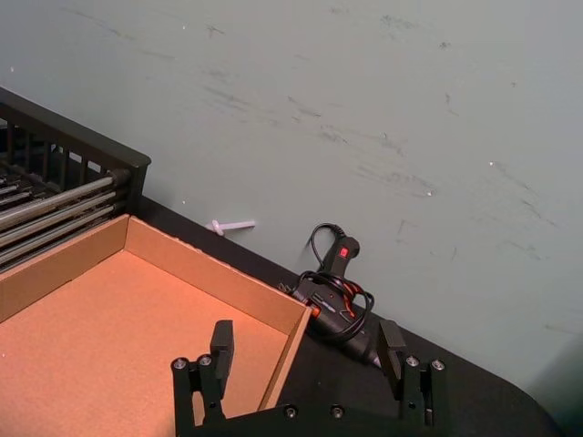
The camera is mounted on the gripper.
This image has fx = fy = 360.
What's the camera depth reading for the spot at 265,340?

That's 32.8 cm.

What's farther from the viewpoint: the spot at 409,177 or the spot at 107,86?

The spot at 107,86 sits farther back.

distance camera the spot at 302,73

Close to 36.8 cm.

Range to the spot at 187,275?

Roughly 35.4 cm.

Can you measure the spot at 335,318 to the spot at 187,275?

Straight line: 15.1 cm.

